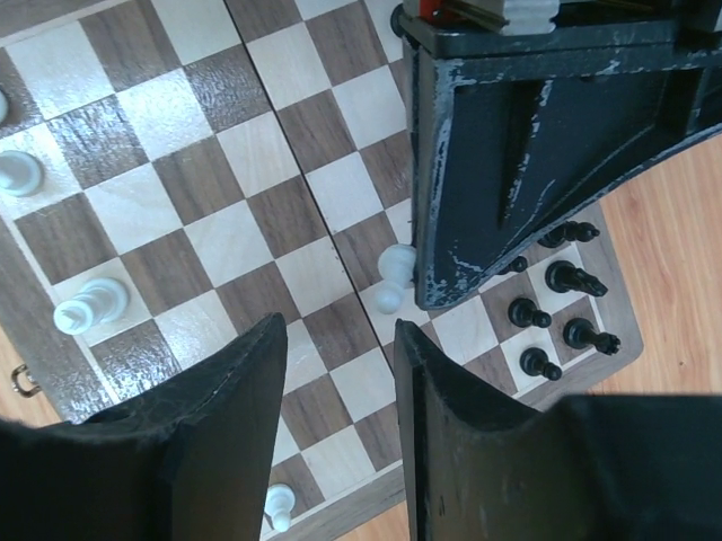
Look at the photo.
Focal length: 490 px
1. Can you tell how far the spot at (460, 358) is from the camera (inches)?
~10.1 inches
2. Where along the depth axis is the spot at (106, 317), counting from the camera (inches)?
~7.9 inches
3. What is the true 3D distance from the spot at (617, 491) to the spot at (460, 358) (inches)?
~9.1 inches
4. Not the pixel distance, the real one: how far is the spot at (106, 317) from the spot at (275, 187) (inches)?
~3.6 inches
